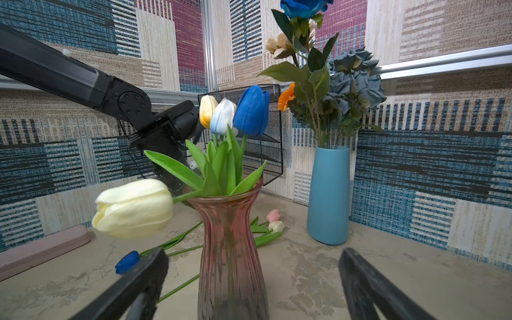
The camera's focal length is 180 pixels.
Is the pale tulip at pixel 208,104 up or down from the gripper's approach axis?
up

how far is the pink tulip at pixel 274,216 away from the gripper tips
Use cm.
43.0

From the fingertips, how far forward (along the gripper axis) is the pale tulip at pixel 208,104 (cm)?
20.2

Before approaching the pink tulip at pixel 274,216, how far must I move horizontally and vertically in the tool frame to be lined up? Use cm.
right 6.5 / down 27.8

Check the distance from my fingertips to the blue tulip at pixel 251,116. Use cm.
11.5

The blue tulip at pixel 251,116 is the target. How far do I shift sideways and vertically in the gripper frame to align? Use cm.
right 0.1 / up 4.4

